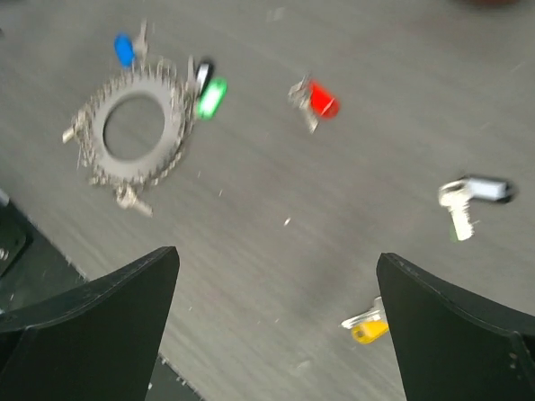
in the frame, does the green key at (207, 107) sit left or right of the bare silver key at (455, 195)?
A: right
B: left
B
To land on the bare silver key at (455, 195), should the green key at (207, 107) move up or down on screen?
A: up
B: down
B
